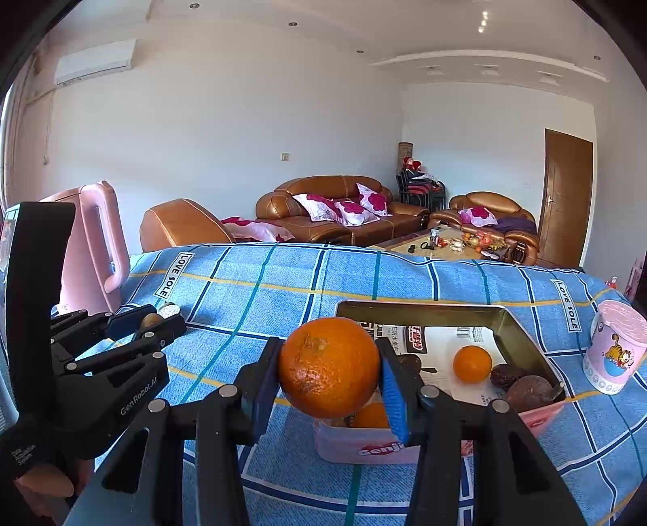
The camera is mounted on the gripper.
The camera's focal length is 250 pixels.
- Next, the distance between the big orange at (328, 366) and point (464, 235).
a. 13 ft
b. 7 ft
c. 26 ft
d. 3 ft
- b.
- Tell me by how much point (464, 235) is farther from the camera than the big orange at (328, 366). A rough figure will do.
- 5 ft
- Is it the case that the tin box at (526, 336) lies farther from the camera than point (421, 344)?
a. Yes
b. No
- b.
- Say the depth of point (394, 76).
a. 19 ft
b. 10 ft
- b.
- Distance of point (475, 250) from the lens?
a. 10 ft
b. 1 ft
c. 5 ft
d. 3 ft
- c.
